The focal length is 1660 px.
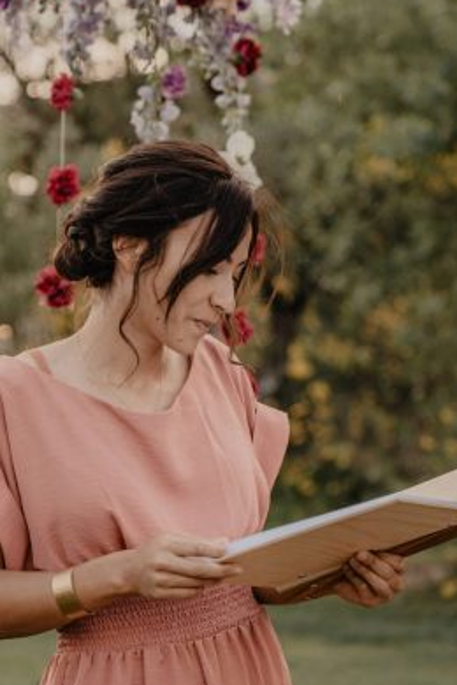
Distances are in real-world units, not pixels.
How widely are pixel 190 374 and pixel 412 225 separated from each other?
6303 millimetres

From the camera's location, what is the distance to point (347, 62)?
367 inches

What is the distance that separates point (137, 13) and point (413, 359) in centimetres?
575

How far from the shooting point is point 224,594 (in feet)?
7.43

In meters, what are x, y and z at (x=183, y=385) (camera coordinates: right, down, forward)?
(-0.06, 0.06, 2.31)

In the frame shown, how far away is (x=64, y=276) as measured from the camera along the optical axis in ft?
7.61

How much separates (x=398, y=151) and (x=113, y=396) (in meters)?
5.72

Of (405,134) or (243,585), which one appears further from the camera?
(405,134)

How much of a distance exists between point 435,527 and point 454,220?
20.4ft

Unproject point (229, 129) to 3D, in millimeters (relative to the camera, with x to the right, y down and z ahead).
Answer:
(2, -393, 3046)

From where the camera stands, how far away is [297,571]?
213 centimetres

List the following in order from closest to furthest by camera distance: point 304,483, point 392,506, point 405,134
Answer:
point 392,506, point 405,134, point 304,483

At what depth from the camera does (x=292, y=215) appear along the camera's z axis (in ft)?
31.5

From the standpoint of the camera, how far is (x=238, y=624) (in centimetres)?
228

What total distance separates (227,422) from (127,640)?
350mm

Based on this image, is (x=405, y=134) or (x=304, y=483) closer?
(x=405, y=134)

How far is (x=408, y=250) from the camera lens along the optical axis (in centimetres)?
851

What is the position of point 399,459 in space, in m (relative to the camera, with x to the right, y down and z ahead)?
(0.96, 0.65, 9.29)

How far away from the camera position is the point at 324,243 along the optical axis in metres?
8.79

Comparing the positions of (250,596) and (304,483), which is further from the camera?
(304,483)

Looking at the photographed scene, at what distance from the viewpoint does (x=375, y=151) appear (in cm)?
803

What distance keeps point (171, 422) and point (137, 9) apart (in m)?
0.94

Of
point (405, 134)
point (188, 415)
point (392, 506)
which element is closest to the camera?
point (392, 506)
